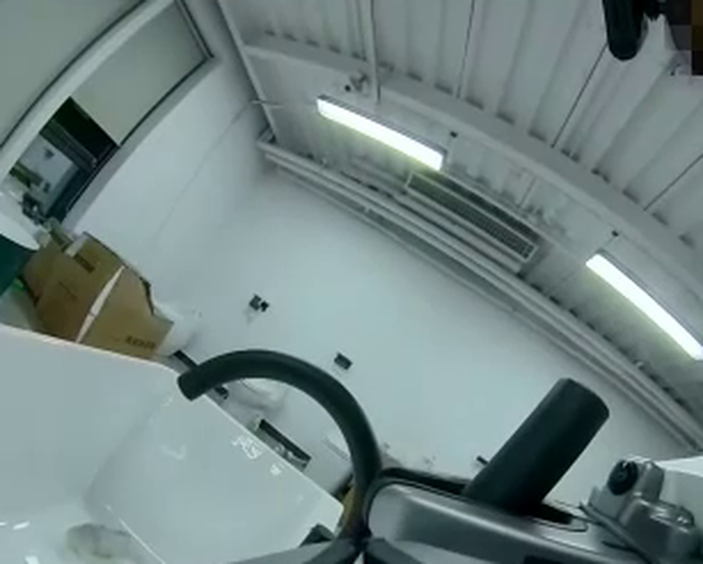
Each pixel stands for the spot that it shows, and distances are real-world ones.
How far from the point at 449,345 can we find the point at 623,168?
217.8 cm

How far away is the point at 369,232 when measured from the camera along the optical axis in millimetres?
3963

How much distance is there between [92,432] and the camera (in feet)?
2.454

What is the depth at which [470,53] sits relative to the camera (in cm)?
205.6

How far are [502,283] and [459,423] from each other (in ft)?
4.703

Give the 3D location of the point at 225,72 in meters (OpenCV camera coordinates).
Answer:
(-1.208, -2.111, 3.221)

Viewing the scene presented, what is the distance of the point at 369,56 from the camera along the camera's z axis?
7.633ft

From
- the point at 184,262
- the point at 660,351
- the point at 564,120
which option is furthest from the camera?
the point at 184,262

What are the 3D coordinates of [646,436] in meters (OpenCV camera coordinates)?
(3.216, 1.479, 2.773)

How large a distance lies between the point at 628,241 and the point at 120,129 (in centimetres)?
426.9

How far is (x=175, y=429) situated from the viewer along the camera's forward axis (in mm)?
932

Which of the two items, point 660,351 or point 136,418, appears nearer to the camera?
point 136,418

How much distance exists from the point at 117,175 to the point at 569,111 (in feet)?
11.326

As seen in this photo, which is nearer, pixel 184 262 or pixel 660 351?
pixel 660 351

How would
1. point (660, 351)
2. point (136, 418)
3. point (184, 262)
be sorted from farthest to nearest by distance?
point (184, 262)
point (660, 351)
point (136, 418)

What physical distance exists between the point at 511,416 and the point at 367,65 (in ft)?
11.025

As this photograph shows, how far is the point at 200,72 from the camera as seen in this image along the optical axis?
10.120ft

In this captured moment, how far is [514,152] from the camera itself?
2.220m

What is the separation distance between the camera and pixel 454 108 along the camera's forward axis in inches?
93.84

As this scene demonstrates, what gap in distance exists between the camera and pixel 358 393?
10.892 feet

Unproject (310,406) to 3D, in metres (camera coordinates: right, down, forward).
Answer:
(-0.425, 1.251, 3.312)

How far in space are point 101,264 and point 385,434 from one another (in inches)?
110.09

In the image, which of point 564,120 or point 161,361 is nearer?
point 564,120
